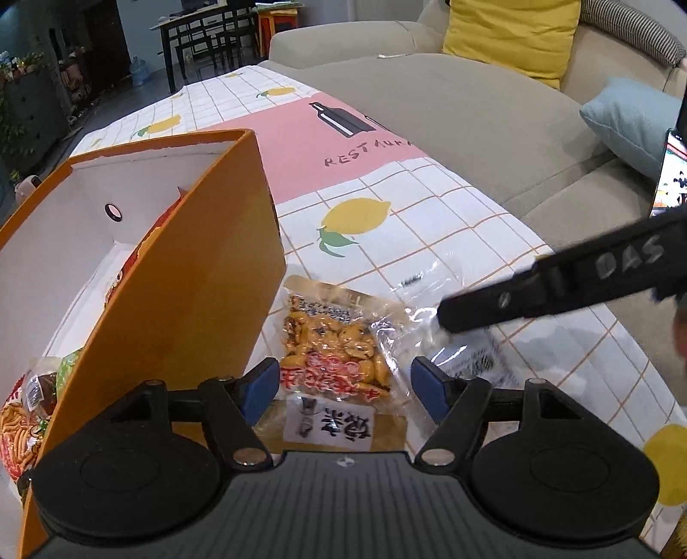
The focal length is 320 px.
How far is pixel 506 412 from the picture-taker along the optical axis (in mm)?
84

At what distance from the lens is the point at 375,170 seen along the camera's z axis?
32.4 cm

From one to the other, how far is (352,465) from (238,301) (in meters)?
0.137

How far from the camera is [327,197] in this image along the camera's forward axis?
30.2 cm

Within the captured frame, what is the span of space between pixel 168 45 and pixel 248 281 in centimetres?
326.0

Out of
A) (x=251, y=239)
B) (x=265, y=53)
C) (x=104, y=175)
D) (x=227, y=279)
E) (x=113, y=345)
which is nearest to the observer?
(x=113, y=345)

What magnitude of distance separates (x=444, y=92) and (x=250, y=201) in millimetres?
524

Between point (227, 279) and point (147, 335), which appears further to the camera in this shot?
point (227, 279)

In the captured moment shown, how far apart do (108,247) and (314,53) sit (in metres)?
0.795

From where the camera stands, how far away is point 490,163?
35.7cm

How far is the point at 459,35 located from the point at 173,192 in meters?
1.001

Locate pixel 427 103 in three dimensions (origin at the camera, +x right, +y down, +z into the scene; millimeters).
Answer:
(141, -313, 470)

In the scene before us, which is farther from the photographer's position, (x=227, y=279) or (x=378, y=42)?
(x=378, y=42)

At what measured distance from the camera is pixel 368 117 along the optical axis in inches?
17.13

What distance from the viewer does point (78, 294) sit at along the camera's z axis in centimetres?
23.6

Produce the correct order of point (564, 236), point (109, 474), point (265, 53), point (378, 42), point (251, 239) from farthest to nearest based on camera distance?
point (265, 53) > point (378, 42) > point (564, 236) > point (251, 239) > point (109, 474)

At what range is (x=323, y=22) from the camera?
1794 millimetres

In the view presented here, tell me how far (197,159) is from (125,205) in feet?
0.378

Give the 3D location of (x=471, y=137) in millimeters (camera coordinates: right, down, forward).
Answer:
(180, -213, 395)

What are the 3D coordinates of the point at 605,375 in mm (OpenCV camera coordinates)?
(190, 64, 170)

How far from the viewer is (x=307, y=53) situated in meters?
0.734

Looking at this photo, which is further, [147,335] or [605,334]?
[605,334]

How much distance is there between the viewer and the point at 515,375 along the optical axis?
0.595 feet
